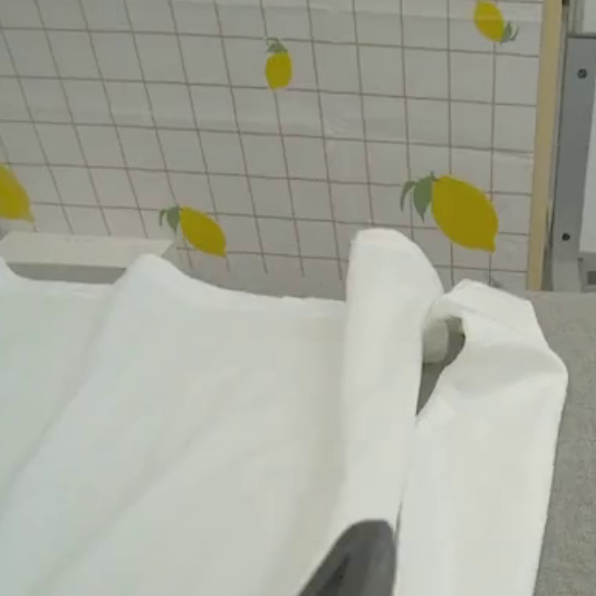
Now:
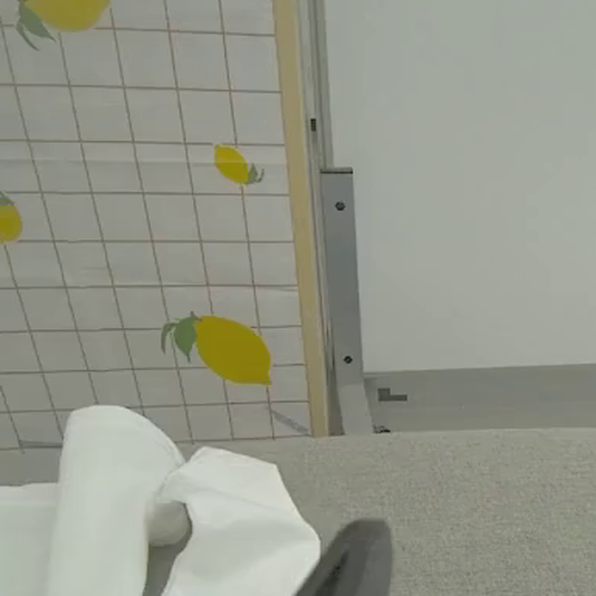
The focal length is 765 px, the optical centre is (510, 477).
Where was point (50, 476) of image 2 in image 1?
[334, 289]
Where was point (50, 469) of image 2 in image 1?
[335, 283]
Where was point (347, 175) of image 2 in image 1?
[594, 41]
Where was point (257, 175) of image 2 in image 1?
[511, 34]
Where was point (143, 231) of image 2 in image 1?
[397, 86]
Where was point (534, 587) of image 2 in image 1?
out of view
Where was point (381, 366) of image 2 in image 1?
out of view
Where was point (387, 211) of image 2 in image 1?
out of view
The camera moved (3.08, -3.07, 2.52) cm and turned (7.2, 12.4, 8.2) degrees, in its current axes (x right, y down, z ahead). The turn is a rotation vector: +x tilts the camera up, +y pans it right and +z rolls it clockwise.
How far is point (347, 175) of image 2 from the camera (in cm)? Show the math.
In image 1: (594, 41)
Lens distortion: too large to triangulate
Depth ≈ 96.7 cm
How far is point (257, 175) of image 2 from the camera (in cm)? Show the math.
In image 1: (511, 34)
Lens distortion: small
With the camera's turn undone = (511, 34) rotated by (-7.2, -12.4, -8.2) degrees = (293, 159)
Parallax in x = 293 − 257 = 36 px
Pixels from centre = 293 − 510 = -217 px
Depth = (focal length × move right − pixels from centre × move ahead) ÷ parallax = (765 × 3.08 − (-217) × 2.52) ÷ 36 = (2356.2 − (-546.84)) ÷ 36 = 2903.04 ÷ 36 = 80.6 cm
